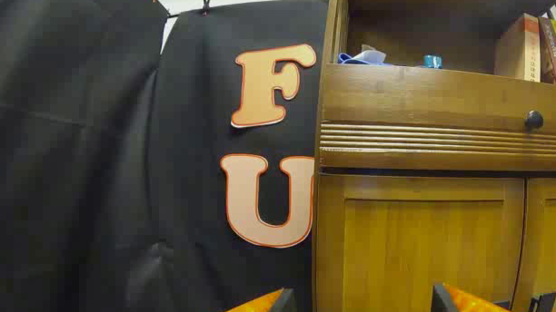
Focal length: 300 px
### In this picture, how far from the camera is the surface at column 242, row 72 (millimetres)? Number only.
919

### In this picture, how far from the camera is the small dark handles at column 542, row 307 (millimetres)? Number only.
232

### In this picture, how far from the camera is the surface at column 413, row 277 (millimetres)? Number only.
311

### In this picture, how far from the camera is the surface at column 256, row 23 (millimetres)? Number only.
978

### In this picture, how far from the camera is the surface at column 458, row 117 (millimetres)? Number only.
305

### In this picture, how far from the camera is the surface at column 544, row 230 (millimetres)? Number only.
263

